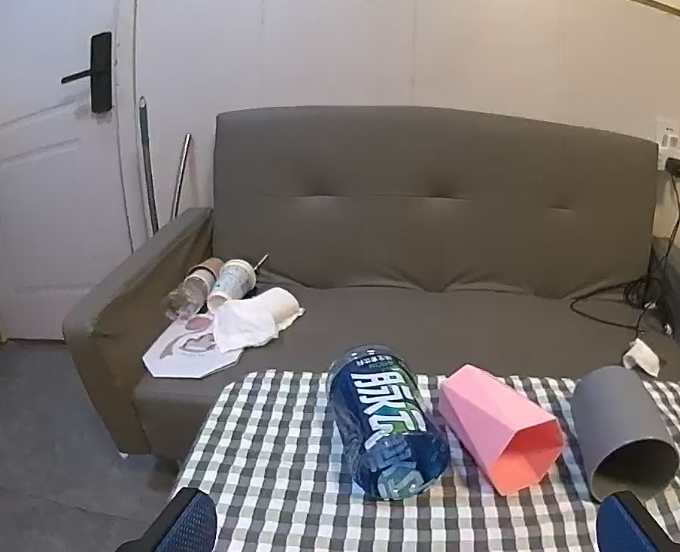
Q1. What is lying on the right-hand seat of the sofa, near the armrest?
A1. A tangle of black cable

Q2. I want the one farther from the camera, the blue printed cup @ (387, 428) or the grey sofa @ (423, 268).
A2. grey sofa

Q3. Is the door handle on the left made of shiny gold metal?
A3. No, the door handle is black.

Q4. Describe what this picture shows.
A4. A room with a sofa holding some cups and tissue, and in front of it a checked cloth with several containers lying on their sides, with gripper tips at the bottom edge.

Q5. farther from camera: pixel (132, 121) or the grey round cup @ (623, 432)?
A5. pixel (132, 121)

